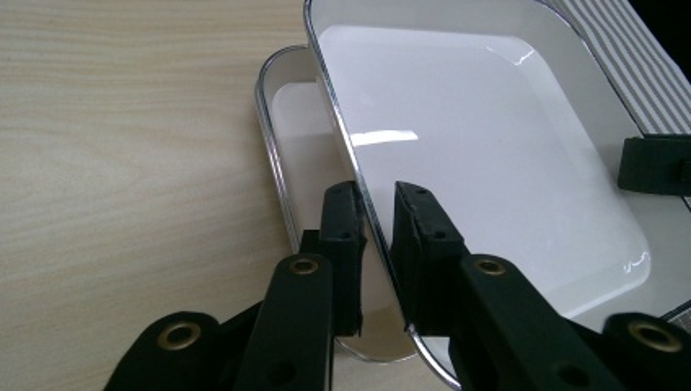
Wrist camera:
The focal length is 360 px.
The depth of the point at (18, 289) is 12.2 centimeters.
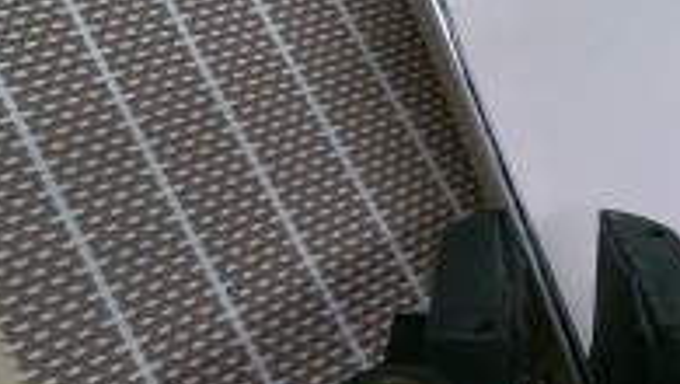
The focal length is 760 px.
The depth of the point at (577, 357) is 8.8 centimeters.
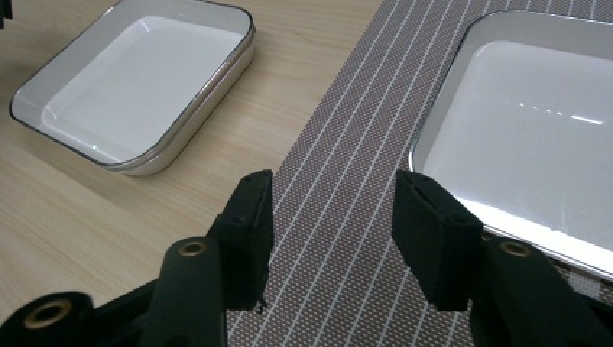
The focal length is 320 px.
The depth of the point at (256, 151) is 20.3 centimeters.
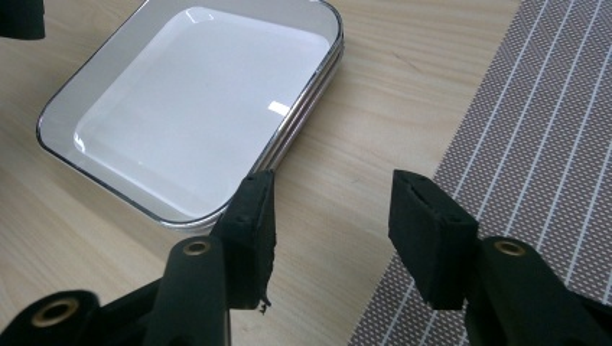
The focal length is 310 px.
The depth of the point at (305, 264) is 15.1 centimeters.
